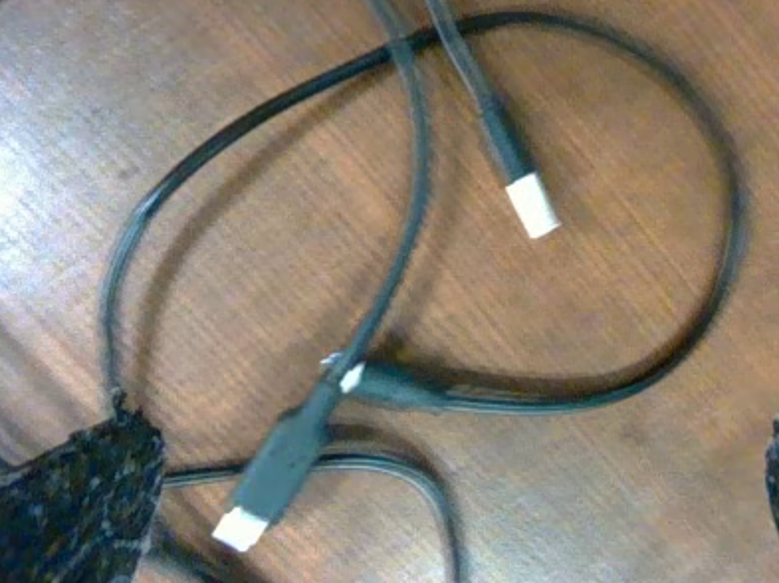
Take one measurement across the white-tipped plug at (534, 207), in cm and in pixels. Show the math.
Real span ~ 1.4 cm
Edge pixels: (519, 177), (547, 232)
Span in the image = sqrt((547 - 519)**2 + (232 - 177)**2) = 62 px
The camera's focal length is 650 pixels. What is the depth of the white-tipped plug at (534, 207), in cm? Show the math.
Distance from the camera = focal length * real span / span in the image = 650 * 1.4 / 62 = 14.7 cm
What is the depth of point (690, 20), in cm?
15.2
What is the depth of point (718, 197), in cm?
15.4
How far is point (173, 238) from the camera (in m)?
0.141
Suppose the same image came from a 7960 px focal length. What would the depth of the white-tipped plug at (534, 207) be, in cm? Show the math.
Distance from the camera = focal length * real span / span in the image = 7960 * 1.4 / 62 = 179.7 cm
